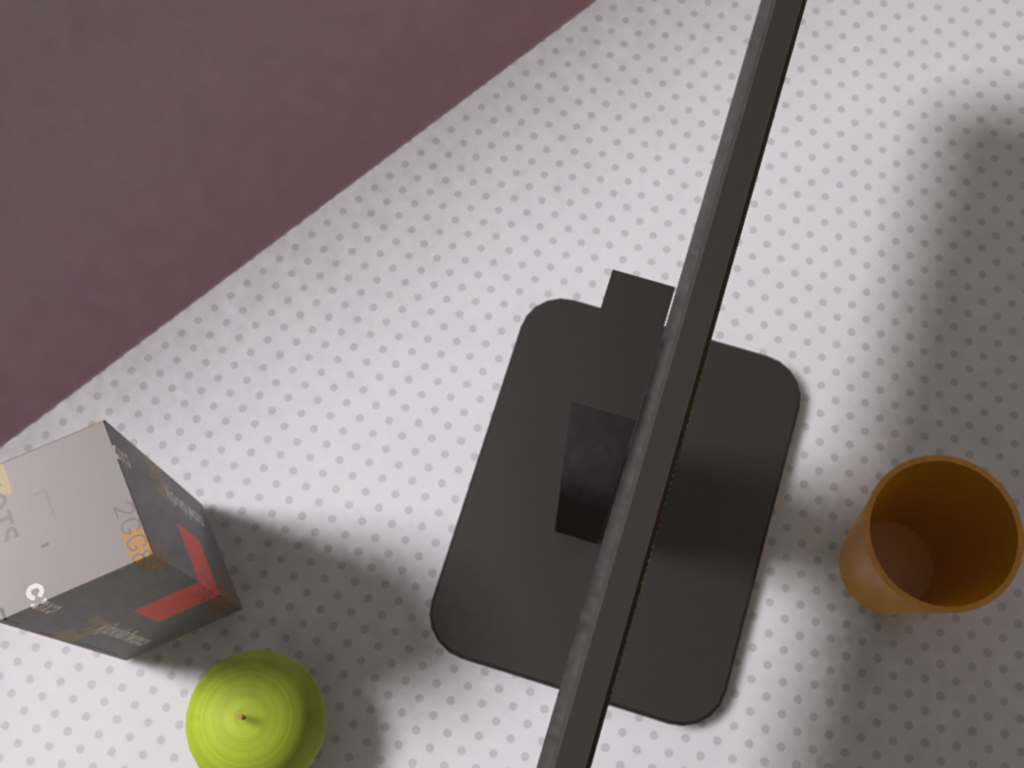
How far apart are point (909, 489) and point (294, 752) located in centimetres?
34.8

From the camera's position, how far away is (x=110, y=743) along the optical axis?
73.2 cm

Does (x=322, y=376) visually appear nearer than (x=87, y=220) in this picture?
Yes

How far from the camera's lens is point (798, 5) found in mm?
320

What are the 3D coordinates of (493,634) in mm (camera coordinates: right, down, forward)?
(-10, 139, 738)

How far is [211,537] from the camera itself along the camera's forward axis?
74.9 cm

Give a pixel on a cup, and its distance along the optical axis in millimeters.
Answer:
[933, 540], 746 millimeters

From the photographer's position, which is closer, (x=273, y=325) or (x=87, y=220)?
(x=273, y=325)

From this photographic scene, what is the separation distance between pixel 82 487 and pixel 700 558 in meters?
0.342

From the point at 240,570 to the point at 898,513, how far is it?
0.372 m

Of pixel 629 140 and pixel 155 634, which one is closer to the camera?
pixel 155 634

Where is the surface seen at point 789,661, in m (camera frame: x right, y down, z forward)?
(0.154, 0.154, 0.742)

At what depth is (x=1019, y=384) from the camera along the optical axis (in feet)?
2.582

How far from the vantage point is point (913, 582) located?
0.750m

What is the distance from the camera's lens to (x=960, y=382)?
78.8cm

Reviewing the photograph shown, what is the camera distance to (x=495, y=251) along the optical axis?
813mm

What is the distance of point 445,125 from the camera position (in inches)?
32.98
